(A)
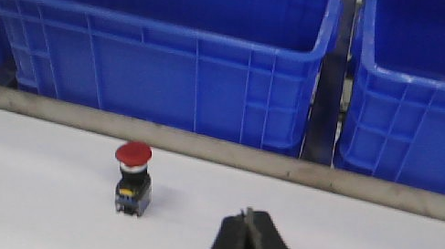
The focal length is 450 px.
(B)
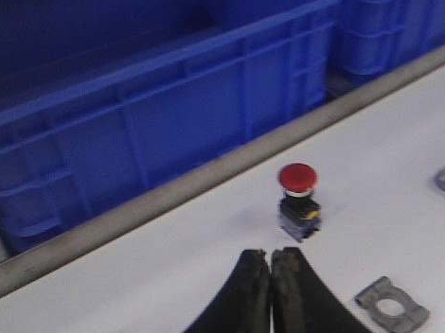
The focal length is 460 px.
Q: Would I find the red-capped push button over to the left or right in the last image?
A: Right
